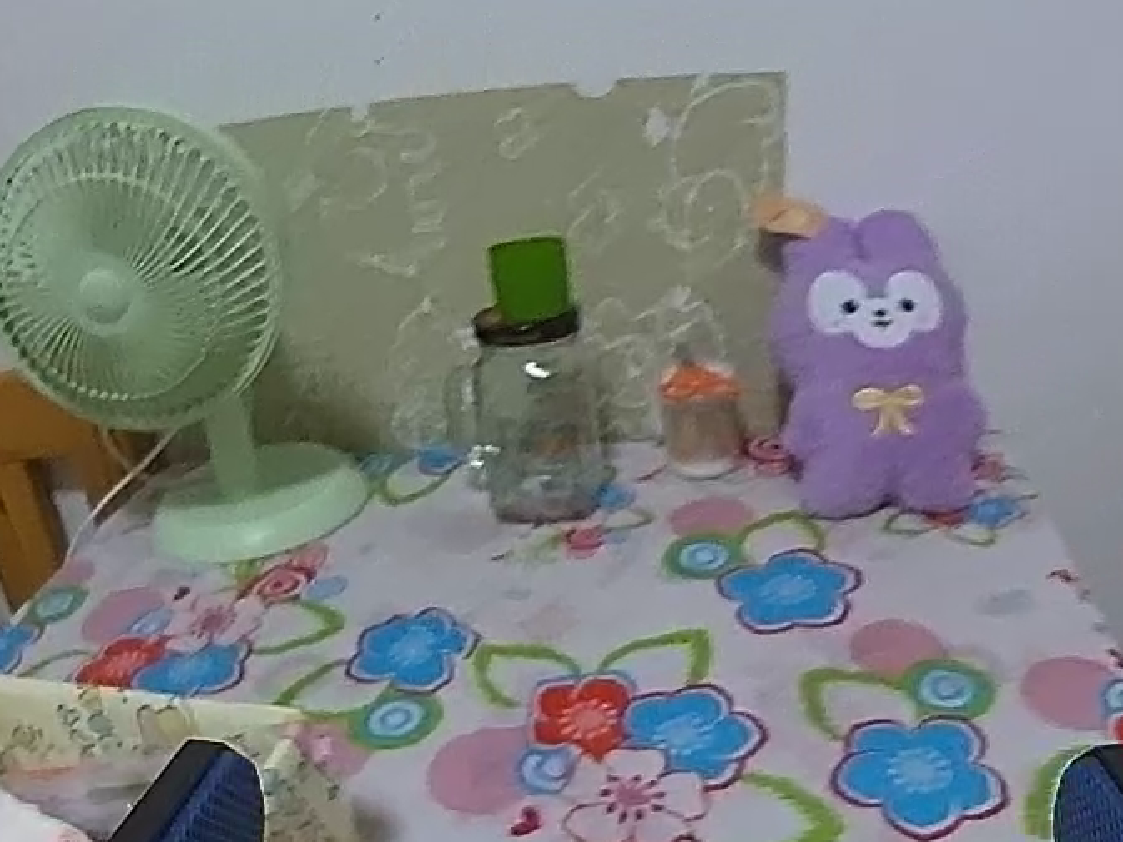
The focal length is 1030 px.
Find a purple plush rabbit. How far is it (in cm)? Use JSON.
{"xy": [863, 330], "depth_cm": 67.4}
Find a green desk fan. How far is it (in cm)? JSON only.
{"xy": [130, 270], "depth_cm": 55.1}
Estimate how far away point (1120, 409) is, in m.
0.793
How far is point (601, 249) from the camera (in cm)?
77.2
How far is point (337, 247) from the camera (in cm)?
78.0
